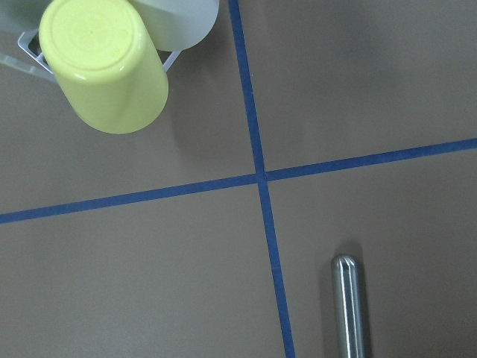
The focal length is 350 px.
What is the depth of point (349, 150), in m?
0.341
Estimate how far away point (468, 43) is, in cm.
32.9
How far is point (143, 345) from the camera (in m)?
0.364
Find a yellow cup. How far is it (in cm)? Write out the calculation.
Location: (98, 48)
Endpoints: (58, 83), (149, 39)
Apparent size = sqrt((149 - 58)^2 + (83 - 39)^2) = 101 px
Physical size: about 6.1 cm
Depth = focal length * physical size / apparent size = 350 * 6.1 / 101 = 21.1 cm
